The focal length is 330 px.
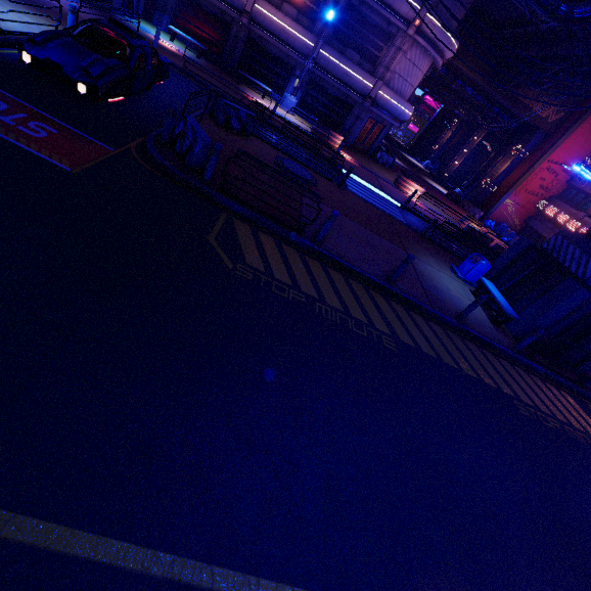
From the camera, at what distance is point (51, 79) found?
26.6 ft

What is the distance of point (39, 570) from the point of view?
2621 mm

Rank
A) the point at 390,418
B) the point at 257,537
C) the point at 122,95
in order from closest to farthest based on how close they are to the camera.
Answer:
the point at 257,537
the point at 390,418
the point at 122,95

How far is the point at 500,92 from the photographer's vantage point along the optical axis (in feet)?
99.6

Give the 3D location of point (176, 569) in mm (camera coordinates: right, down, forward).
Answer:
(-1144, 2615, 3083)

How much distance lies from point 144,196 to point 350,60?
21.8m

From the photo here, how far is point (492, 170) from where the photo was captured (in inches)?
1438

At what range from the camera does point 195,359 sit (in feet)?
16.0

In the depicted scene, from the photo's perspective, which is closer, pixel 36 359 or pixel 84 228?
pixel 36 359

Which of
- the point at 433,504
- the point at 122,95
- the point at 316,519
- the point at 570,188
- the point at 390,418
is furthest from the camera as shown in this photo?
the point at 570,188

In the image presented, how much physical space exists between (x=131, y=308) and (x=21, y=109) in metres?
6.17

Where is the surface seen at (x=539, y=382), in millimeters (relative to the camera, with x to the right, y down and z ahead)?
(8206, 2957, 11378)

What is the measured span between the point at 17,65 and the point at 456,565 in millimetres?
14498

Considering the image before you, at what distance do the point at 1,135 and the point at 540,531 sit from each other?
12.6 metres

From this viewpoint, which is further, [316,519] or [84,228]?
[84,228]

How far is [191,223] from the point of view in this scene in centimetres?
744

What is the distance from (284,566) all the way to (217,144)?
846cm

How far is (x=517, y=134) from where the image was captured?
35.6 m

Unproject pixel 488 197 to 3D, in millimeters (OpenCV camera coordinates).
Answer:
(20772, -10549, 36258)

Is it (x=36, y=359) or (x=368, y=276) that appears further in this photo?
(x=368, y=276)

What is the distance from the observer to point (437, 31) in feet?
70.4

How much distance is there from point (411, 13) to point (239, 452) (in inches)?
1063

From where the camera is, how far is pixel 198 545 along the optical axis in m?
3.30
